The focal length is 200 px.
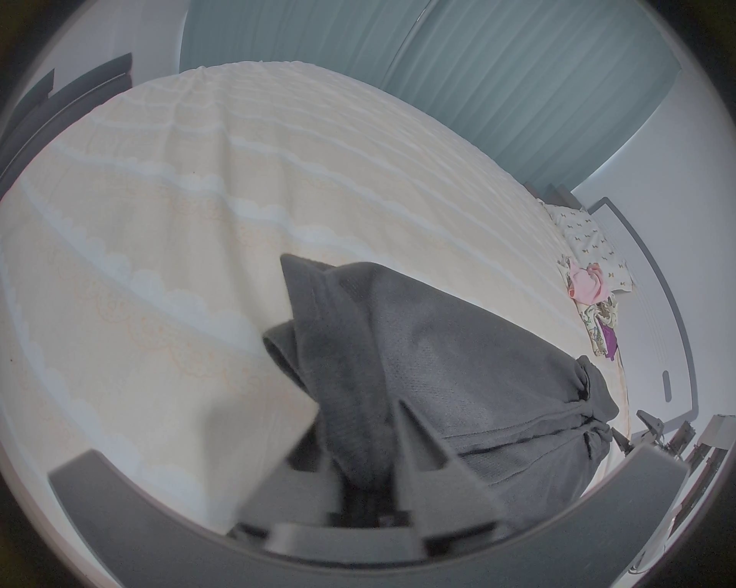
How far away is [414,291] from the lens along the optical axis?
5.63 inches

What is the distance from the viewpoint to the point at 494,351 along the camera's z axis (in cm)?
15.4

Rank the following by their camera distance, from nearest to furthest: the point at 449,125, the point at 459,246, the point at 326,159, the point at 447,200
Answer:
1. the point at 326,159
2. the point at 459,246
3. the point at 447,200
4. the point at 449,125

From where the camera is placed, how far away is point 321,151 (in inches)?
6.97

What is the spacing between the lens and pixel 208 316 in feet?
0.259

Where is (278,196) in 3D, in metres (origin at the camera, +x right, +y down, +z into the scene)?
(-0.064, -0.070, 0.128)

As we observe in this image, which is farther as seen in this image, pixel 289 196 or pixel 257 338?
pixel 289 196

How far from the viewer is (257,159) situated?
137 mm

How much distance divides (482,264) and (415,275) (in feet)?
0.352

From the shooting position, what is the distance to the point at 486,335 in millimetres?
158

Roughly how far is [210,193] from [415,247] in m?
0.161

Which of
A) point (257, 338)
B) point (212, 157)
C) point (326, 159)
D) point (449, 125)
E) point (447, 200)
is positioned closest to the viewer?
point (257, 338)

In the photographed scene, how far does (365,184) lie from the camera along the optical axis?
0.582 ft

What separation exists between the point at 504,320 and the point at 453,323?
0.078m

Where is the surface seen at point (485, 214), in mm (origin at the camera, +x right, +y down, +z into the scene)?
(196, -133, 287)

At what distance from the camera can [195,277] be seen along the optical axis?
0.082 metres

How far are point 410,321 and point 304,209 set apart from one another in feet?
0.357

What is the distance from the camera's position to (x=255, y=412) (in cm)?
7.1

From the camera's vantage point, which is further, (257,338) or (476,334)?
(476,334)

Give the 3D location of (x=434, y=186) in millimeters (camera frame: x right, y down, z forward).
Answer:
(93, -149, 246)

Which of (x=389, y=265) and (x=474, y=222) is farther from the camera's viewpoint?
(x=474, y=222)

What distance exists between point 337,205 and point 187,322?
128 millimetres

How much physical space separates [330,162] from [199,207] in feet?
0.422
